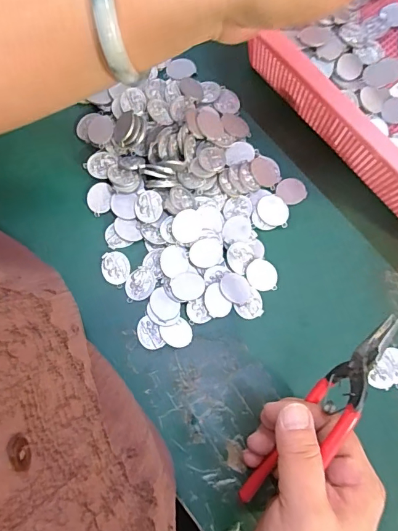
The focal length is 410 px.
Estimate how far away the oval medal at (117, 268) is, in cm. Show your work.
Edges: (115, 250), (115, 285)
Physical size ≈ 2.7 cm
Size in pixels = 285 − 250 = 35 px
Depth = focal length × physical size / size in pixels = 410 × 2.7 / 35 = 31.6 cm
